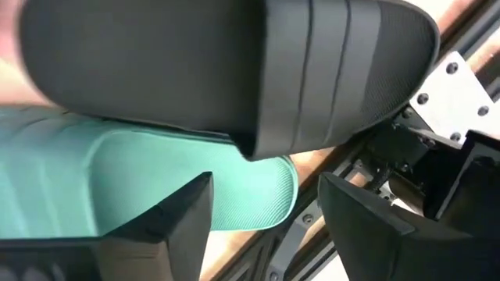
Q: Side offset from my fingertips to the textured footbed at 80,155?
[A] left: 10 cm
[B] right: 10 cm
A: A
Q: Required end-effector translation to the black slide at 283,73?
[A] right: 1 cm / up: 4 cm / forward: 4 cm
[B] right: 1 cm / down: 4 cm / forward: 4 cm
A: A
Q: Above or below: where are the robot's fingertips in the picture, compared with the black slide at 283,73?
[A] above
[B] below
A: B
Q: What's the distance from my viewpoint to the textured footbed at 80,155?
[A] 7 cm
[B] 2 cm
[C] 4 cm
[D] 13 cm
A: D
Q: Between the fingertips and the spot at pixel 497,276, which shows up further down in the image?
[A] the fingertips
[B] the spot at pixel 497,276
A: B
